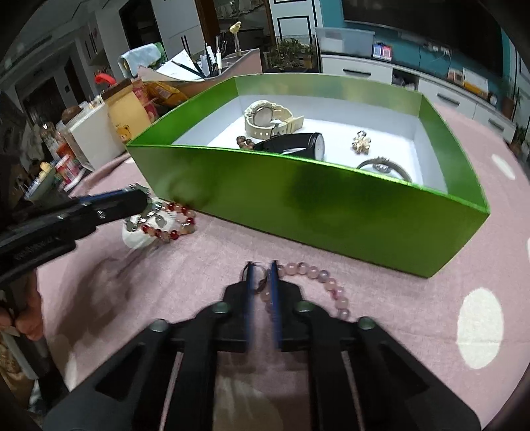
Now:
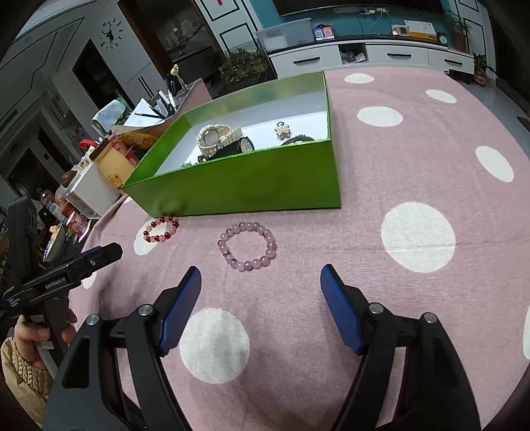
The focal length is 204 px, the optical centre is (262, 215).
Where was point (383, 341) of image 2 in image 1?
on the gripper
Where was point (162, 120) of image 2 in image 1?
[201, 79]
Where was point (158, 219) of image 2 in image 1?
[165, 203]
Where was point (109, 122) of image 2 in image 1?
[138, 64]
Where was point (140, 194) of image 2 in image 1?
[148, 161]
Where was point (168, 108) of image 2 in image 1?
[212, 68]
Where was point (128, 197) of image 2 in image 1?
[131, 158]
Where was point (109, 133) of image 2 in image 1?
[135, 76]
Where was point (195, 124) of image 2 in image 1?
[243, 95]
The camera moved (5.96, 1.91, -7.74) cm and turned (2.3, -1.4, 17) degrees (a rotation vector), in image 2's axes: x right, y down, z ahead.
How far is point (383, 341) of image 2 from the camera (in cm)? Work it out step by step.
Same point in image 1: it moves with the camera, so can't triangulate
Estimated depth ≈ 5.2 cm
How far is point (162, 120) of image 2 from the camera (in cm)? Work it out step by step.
Same point in image 1: (201, 79)
Lens distortion: too large to triangulate
Estimated depth ≈ 43.6 cm
